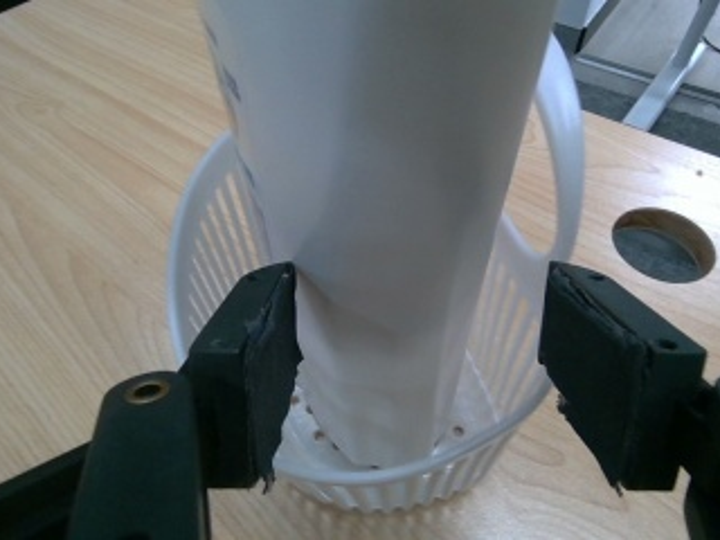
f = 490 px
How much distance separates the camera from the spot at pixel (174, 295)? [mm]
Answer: 118mm
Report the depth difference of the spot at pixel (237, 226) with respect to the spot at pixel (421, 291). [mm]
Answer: 77mm
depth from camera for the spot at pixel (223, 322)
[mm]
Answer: 77mm
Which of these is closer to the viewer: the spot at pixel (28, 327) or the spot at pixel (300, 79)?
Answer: the spot at pixel (300, 79)
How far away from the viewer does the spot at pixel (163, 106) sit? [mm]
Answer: 341mm
